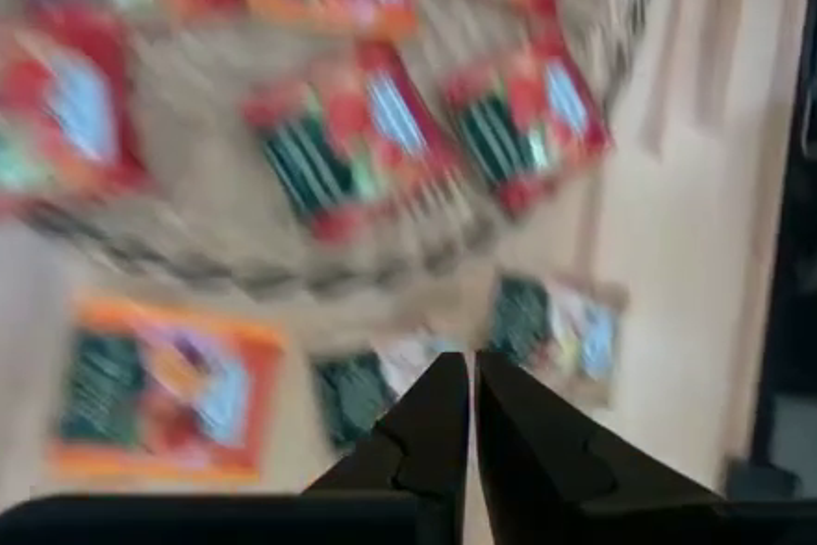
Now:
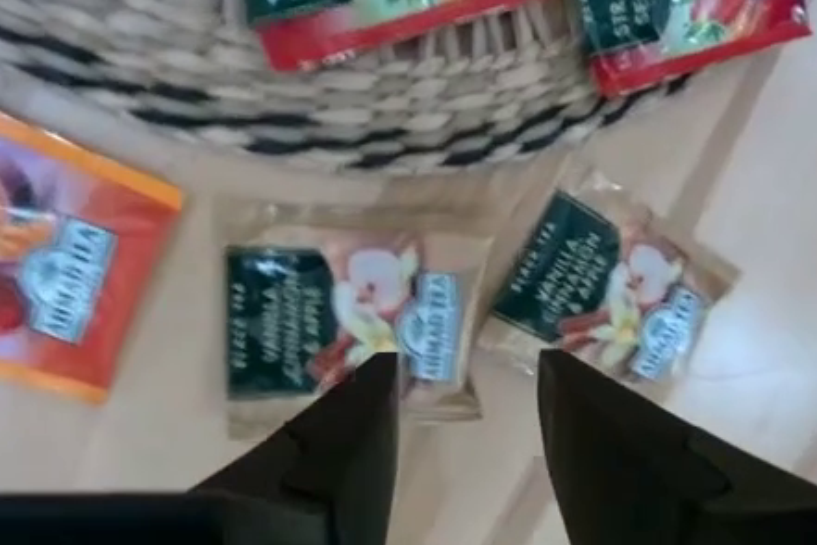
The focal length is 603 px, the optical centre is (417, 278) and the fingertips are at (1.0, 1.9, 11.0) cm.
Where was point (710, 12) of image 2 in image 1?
[554, 144]
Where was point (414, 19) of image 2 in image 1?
[391, 198]
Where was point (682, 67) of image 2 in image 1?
[550, 179]
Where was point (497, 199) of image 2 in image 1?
[466, 286]
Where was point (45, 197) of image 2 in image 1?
[209, 359]
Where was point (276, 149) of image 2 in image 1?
[330, 291]
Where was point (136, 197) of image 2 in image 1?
[256, 345]
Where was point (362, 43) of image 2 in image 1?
[367, 218]
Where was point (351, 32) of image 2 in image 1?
[359, 214]
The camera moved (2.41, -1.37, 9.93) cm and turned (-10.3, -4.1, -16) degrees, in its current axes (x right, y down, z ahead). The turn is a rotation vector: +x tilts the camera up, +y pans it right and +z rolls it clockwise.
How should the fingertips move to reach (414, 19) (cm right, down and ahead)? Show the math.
In image 1: (391, 198)
Lens distortion: small
With the camera's turn undone = (391, 198) rotated by (10.3, 4.1, 16) degrees = (473, 87)
Parallax in y = 87 - 19 = 68 px
Pixels from centre = 87 - 278 = -191 px
Depth = (focal length * move down - pixels from centre * move ahead) / parallax = (603 * (-1.37) - (-191) * 9.93) / 68 = (-826.11 - (-1896.63)) / 68 = 1070.52 / 68 = 15.7 cm
Right of the camera = (x - centre x) * depth / focal length = (414 - 417) * 15.7 / 603 = -0.1 cm
Down from the camera = (y - centre y) * depth / focal length = (19 - 278) * 15.7 / 603 = -6.7 cm
Offset = (right, down, depth) - fingertips = (-0.1, -6.7, 15.7) - (1.0, 1.9, 11.0) = (-1.1, -8.6, 4.7) cm
Between the fingers? no
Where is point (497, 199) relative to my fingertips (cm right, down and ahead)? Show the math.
In image 1: (466, 286)
Lens distortion: small
With the camera's turn undone = (466, 286) rotated by (10.3, 4.1, 16) degrees = (521, 197)
Parallax in x = 521 - 497 = 24 px
Pixels from centre = 521 - 417 = 104 px
Depth = (focal length * move right - pixels from centre * move ahead) / parallax = (603 * 2.41 - 104 * 9.93) / 24 = (1453.23 - 1032.72) / 24 = 420.51 / 24 = 17.5 cm
Right of the camera = (x - centre x) * depth / focal length = (497 - 417) * 17.5 / 603 = 2.3 cm
Down from the camera = (y - centre y) * depth / focal length = (199 - 278) * 17.5 / 603 = -2.3 cm
Offset = (right, down, depth) - fingertips = (2.3, -2.3, 17.5) - (1.0, 1.9, 11.0) = (1.3, -4.2, 6.5) cm
Between the fingers? no
